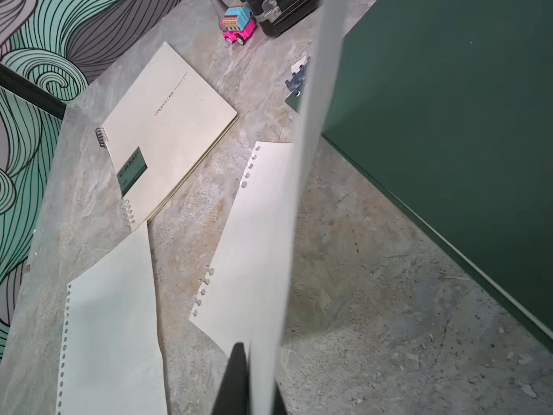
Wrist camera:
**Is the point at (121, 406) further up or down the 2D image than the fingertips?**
down

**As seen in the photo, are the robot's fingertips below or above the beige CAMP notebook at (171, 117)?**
below

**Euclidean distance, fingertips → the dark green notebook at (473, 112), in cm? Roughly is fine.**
approx. 21 cm

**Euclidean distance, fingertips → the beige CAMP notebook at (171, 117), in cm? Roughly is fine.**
approx. 35 cm

